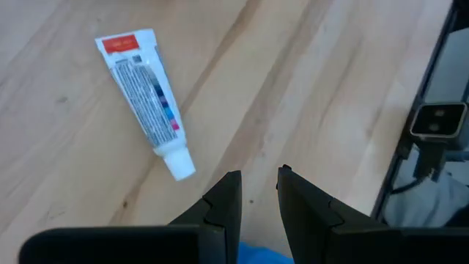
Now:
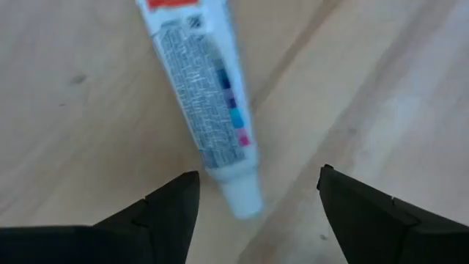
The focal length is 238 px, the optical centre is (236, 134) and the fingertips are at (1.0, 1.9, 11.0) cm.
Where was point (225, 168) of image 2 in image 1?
[164, 144]
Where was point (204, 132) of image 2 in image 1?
[148, 123]
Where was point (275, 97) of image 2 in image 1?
[199, 103]
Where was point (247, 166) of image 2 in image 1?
[179, 142]
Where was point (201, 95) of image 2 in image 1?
[145, 101]
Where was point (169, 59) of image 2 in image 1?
[123, 81]
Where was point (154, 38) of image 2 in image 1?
[111, 70]
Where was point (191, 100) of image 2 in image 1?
[139, 104]
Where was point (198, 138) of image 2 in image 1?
[146, 127]
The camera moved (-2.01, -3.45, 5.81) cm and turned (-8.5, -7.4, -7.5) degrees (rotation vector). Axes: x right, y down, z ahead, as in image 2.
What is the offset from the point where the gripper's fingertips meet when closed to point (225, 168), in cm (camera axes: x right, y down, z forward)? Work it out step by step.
Match in image 1: (164, 144)
Lens distortion: small
With the camera's turn undone = (164, 144) rotated by (8.5, 7.4, 7.5) degrees = (198, 102)
Shift in y = 102 - 168 = -66 px
Pixels from centre = 102 - 134 = -32 px
Depth = (focal length * move down - pixels from centre * move ahead) / shift = (238 * (-3.45) - (-32) * 5.81) / (-66) = (-821.1 - (-185.92)) / (-66) = -635.18 / (-66) = 9.6 cm
Right of the camera = (x - centre x) * depth / focal length = (225 - 236) * 9.6 / 238 = -0.4 cm
Down from the camera = (y - centre y) * depth / focal length = (168 - 134) * 9.6 / 238 = 1.4 cm
From the fingertips = (right, down, depth) - fingertips = (-0.4, 1.4, 9.6) - (1.0, 1.9, 11.0) = (-1.4, -0.5, -1.4) cm
Is that point where the fingertips would close? yes
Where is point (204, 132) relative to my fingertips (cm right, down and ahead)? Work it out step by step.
Match in image 1: (148, 123)
Lens distortion: small
With the camera's turn undone = (148, 123) rotated by (8.5, 7.4, 7.5) degrees = (184, 79)
Shift in y = 79 - 132 = -53 px
Pixels from centre = 79 - 134 = -55 px
Depth = (focal length * move down - pixels from centre * move ahead) / shift = (238 * (-3.45) - (-55) * 5.81) / (-53) = (-821.1 - (-319.55)) / (-53) = -501.55 / (-53) = 9.5 cm
Right of the camera = (x - centre x) * depth / focal length = (204 - 236) * 9.5 / 238 = -1.3 cm
Down from the camera = (y - centre y) * depth / focal length = (132 - 134) * 9.5 / 238 = -0.1 cm
From the fingertips = (right, down, depth) - fingertips = (-1.3, -0.1, 9.5) - (1.0, 1.9, 11.0) = (-2.3, -2.0, -1.5) cm
Is that point where the fingertips would close? no
